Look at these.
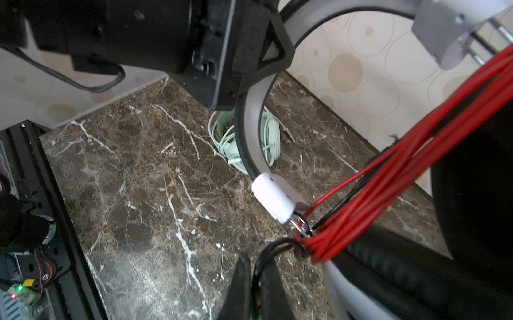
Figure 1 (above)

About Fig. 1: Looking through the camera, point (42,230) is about 34.7 centimetres away.
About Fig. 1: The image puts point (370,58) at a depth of 45.7 centimetres.
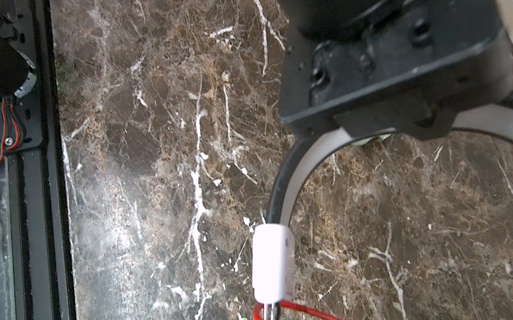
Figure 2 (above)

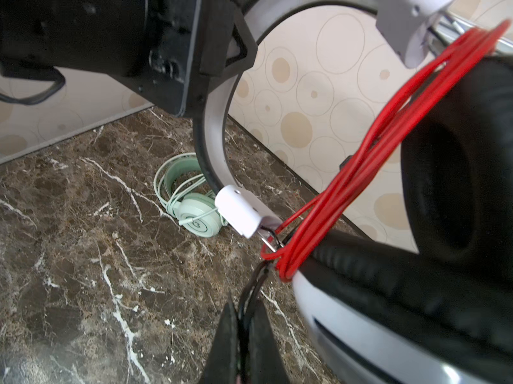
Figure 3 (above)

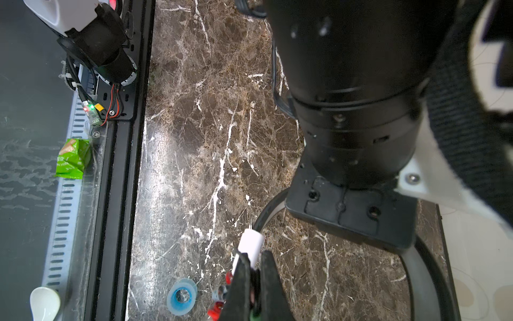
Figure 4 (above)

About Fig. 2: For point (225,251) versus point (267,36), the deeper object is point (267,36).
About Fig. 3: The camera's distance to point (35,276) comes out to 37.1 centimetres.
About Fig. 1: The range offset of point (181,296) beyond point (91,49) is 27.9 centimetres.
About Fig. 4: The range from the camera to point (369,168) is 8.9 centimetres.
